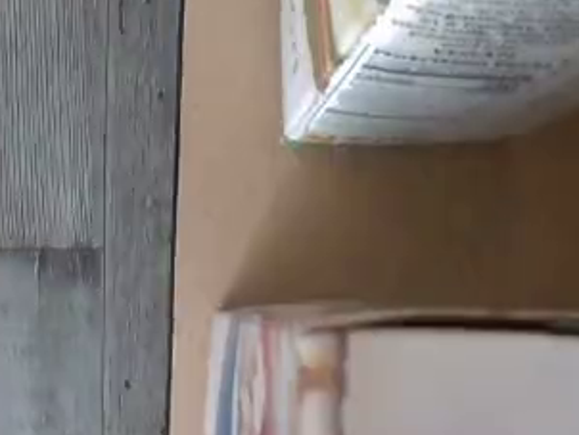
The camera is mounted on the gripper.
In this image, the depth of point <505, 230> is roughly 324 mm.
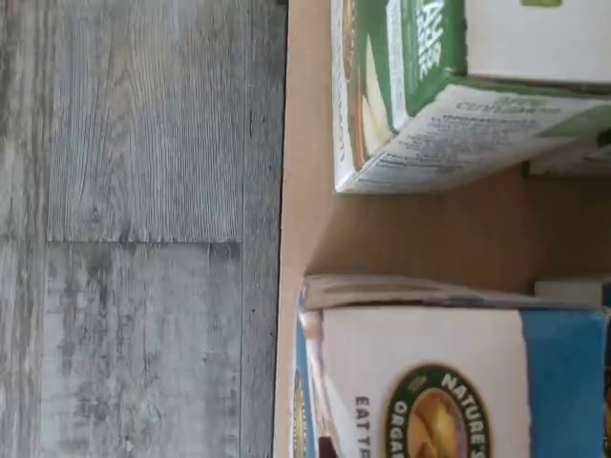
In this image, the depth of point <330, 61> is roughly 330 mm.
